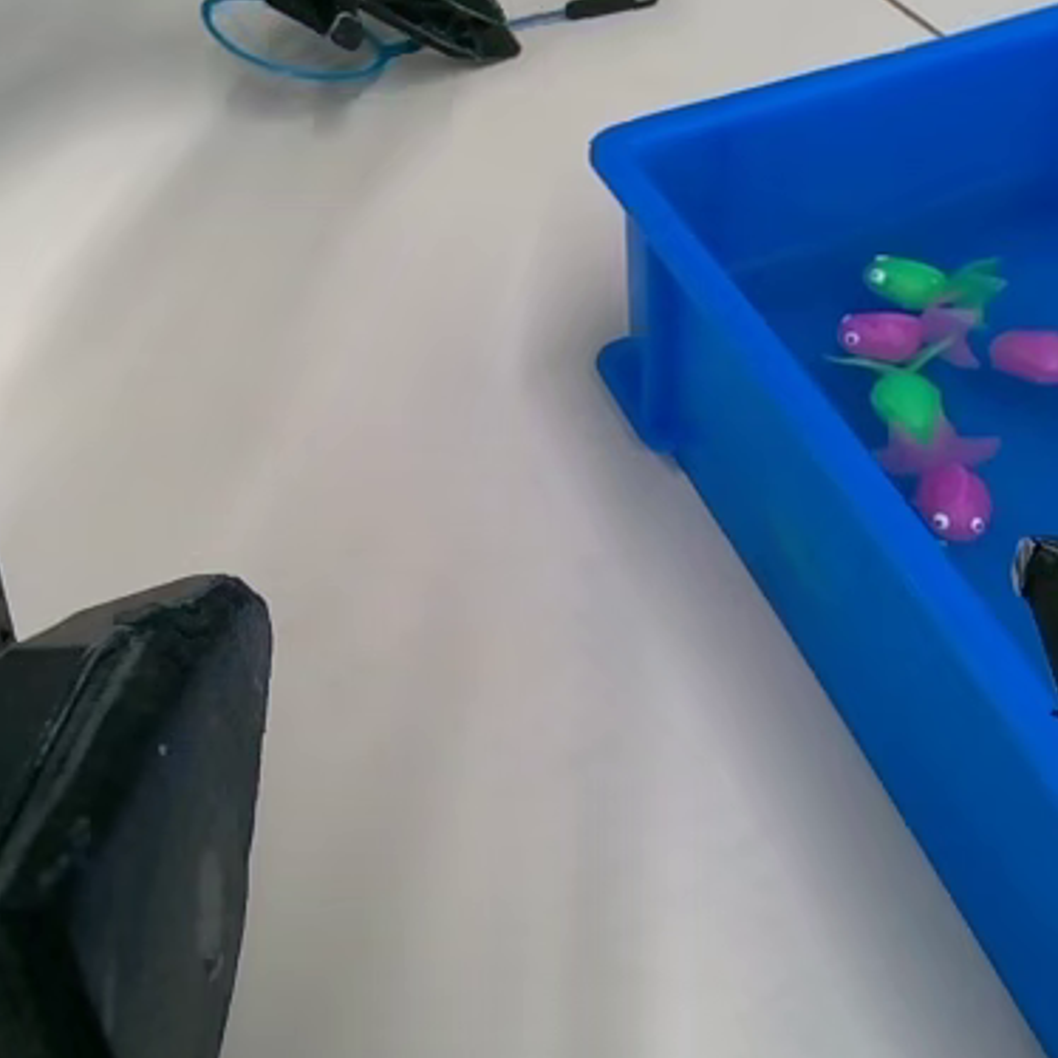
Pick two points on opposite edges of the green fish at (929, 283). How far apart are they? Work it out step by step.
True size ≈ 4.1 cm
Edge pixels: (866, 282), (1005, 286)
Apparent size = √((1005 − 866)² + (286 − 282)²) = 139 px
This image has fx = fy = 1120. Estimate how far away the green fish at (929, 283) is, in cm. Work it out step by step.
Depth = focal length × true size ÷ apparent size = 1120 × 4.1 ÷ 139 = 33.0 cm
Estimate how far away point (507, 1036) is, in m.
0.237
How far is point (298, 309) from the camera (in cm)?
38.4
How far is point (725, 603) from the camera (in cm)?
29.6
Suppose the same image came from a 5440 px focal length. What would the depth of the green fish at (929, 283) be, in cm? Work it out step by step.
Depth = focal length × true size ÷ apparent size = 5440 × 4.1 ÷ 139 = 160.5 cm
